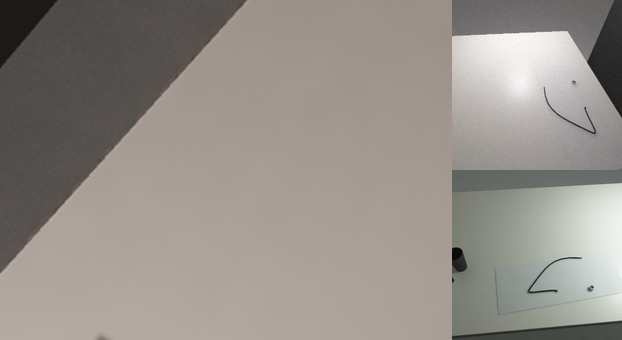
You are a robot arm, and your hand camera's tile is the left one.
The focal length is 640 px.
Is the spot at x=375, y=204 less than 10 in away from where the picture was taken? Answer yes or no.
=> No
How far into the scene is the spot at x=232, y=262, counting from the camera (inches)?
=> 13.2 in
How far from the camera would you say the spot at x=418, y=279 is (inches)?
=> 13.0 in
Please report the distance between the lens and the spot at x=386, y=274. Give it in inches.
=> 13.0 in
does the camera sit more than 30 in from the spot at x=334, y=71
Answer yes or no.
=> No
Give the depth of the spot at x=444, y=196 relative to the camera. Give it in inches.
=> 12.8 in
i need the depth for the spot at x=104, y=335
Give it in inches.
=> 13.5 in
